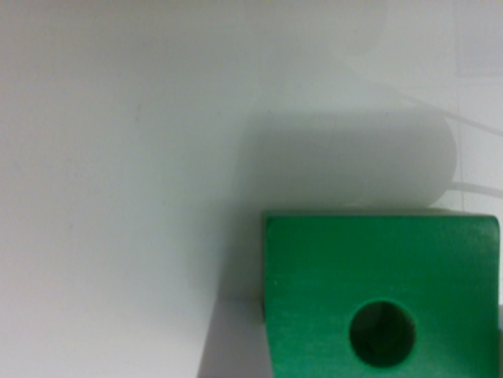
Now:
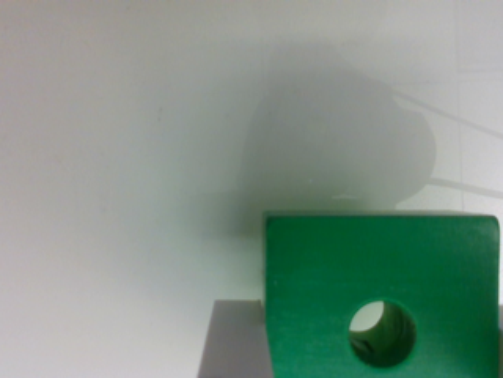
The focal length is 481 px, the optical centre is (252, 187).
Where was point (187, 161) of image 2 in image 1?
[177, 162]
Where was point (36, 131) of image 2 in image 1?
[0, 126]
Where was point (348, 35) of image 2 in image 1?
[366, 14]
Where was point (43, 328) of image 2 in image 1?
[7, 358]
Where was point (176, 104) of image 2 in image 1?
[164, 95]
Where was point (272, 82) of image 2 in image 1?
[277, 70]
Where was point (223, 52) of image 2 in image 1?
[220, 34]
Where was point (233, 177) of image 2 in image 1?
[231, 181]
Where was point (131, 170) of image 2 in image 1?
[110, 173]
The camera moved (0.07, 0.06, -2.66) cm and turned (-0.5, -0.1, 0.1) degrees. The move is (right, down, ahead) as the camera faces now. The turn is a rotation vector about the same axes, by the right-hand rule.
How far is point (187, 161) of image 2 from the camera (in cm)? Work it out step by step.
Same point in image 1: (177, 162)
Lens distortion: small
With the camera's turn undone = (177, 162) rotated by (0.5, 0.1, -0.1) degrees = (178, 158)
Shift in x = 178 - 187 = -9 px, too small to triangulate
Depth by eye ~ 17.9 cm
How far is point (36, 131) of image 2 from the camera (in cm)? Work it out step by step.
Same point in image 1: (0, 126)
Lens distortion: small
With the camera's turn undone = (0, 126) rotated by (0.5, 0.1, -0.1) degrees = (1, 122)
Shift in x = 1 - 36 = -35 px
Pixels from centre = 1 - 252 = -251 px
Depth = (focal length * move right - pixels from centre * move ahead) / shift = (481 * 0.07 - (-251) * (-2.66)) / (-35) = (33.67 - 667.66) / (-35) = -633.99 / (-35) = 18.1 cm
